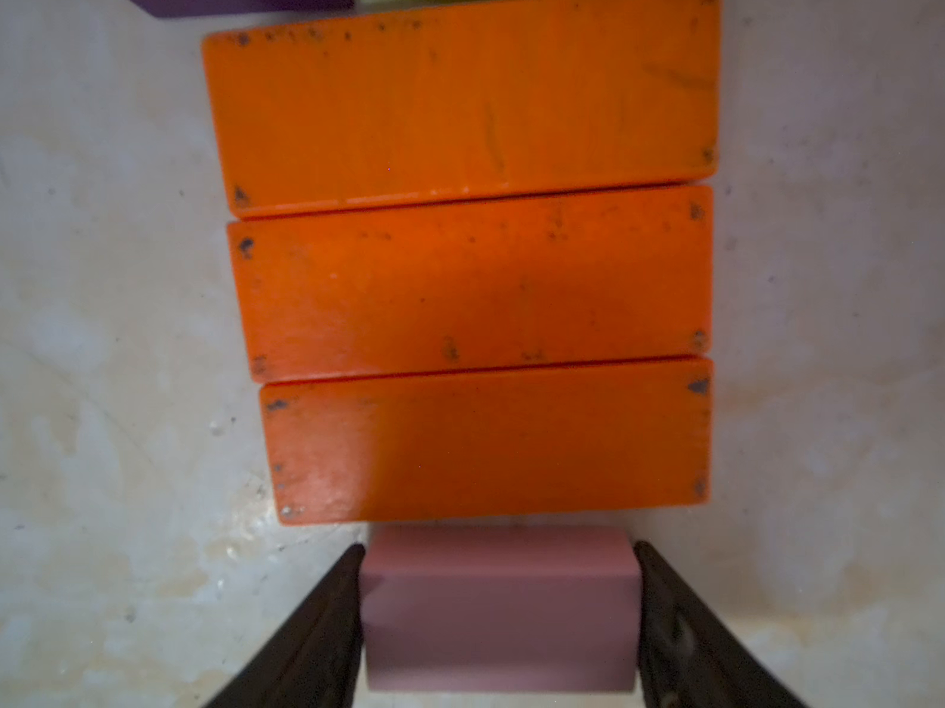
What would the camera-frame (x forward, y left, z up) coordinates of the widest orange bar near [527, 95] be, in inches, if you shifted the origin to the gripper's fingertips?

(-1.0, -0.2, 3.6)

